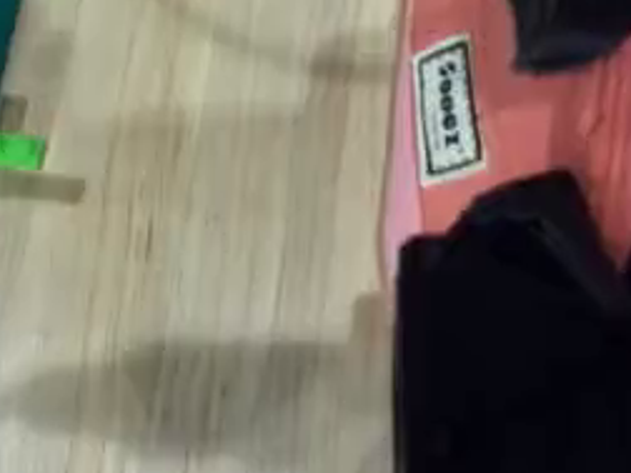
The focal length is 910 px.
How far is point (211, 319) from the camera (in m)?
0.268
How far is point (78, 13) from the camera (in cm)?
29.8
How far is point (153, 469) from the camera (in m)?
0.256
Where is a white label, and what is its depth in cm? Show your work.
Location: (444, 81)
Edges: (442, 45), (453, 177)
Size in pixels = sqrt((453 - 442)^2 + (177 - 45)^2) = 132 px
True size ≈ 3.2 cm
Depth = focal length * true size / size in pixels = 910 * 3.2 / 132 = 22.1 cm
